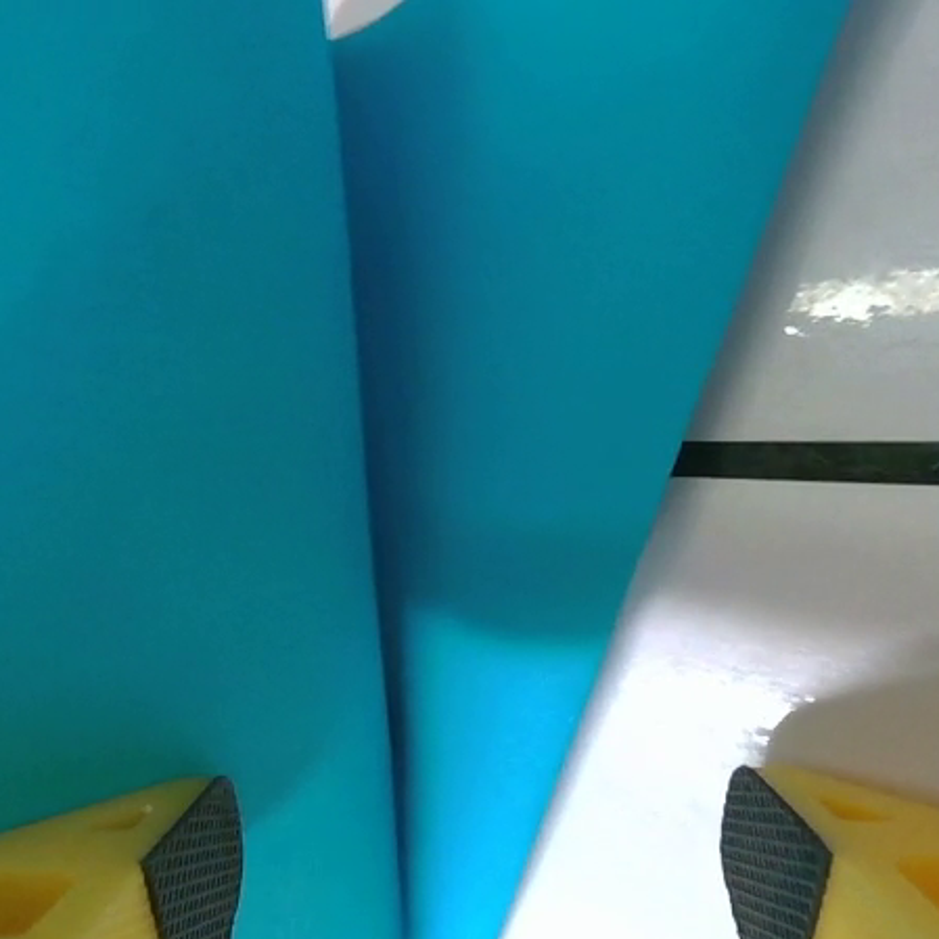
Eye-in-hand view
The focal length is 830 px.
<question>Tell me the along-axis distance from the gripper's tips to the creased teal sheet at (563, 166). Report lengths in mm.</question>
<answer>Approximately 29 millimetres.</answer>
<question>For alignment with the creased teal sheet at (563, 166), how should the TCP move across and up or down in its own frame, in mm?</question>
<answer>Translate 9 millimetres right and 66 millimetres up.</answer>
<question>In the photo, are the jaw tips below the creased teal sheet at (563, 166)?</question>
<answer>Yes.</answer>
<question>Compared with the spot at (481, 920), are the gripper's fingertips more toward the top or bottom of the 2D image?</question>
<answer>The gripper's fingertips are closer to the top edge than the spot at (481, 920).</answer>
